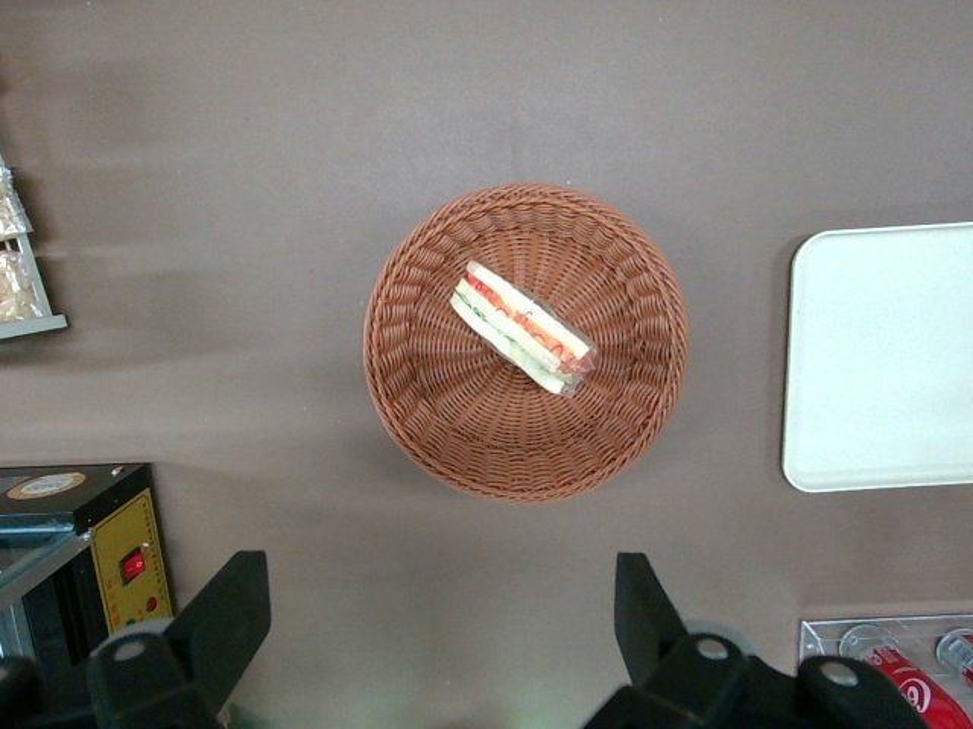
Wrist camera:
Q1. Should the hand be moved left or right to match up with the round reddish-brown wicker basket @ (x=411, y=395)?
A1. Left

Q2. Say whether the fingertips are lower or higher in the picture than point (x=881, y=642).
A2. Higher

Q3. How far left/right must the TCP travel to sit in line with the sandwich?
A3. Right 4.0 centimetres

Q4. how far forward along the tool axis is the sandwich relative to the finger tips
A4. ~33.2 centimetres

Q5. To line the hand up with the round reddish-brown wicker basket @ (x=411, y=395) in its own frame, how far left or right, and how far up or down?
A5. Left 6.3 centimetres / down 3.9 centimetres

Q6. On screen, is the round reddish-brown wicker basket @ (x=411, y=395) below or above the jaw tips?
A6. Above

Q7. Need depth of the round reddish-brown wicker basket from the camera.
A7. ~57.6 centimetres

